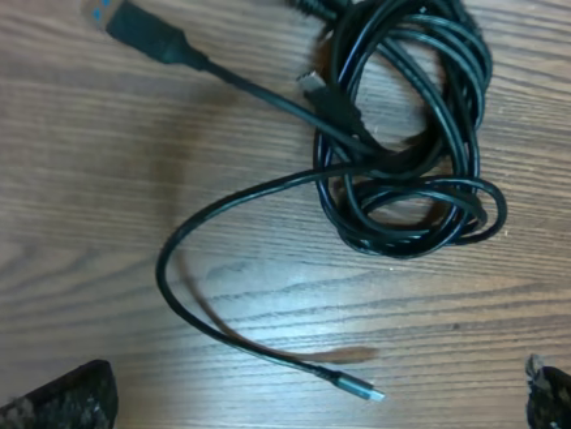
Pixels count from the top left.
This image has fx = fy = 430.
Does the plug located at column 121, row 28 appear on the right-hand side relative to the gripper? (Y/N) N
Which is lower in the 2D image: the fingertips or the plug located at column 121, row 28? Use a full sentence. The fingertips are lower in the 2D image.
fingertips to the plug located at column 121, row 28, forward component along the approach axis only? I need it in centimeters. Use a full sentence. To be level with the plug located at column 121, row 28, the gripper must still advance 13.3 cm.
